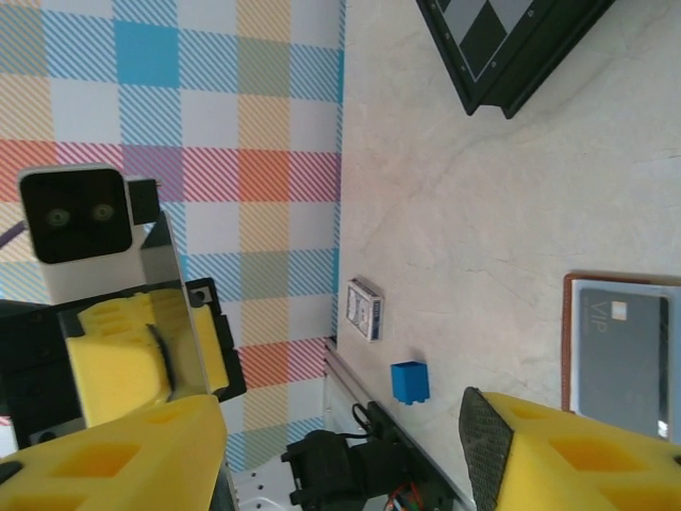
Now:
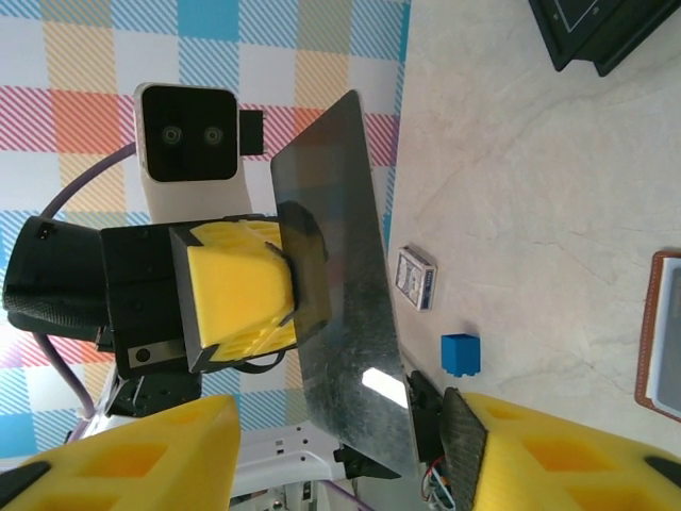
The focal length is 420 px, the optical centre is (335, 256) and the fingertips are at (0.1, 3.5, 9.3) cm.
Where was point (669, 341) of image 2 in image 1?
[584, 356]
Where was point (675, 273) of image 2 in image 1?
[582, 293]
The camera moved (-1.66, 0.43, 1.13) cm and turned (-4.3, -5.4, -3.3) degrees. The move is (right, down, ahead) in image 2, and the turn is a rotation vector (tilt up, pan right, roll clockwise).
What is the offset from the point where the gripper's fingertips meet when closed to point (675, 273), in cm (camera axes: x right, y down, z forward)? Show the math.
In image 1: (582, 293)
Lens distortion: small
Corrected for the turn = (582, 293) rotated by (4.3, 5.4, 3.3) degrees = (635, 279)
Parallax in x = 635 - 675 = -40 px
Pixels from centre = 635 - 335 = 300 px
Depth = (focal length * move right - pixels from centre * move ahead) / parallax = (420 * (-1.66) - 300 * 1.13) / (-40) = (-697.2 - 339) / (-40) = -1036.2 / (-40) = 25.9 cm
Right of the camera ≈ 21.2 cm
Down from the camera ≈ 1.0 cm
Offset = (right, down, depth) - fingertips = (21.2, 1.0, 25.9) - (0.1, 3.5, 9.3) = (21.1, -2.5, 16.6) cm
Between the fingers? no
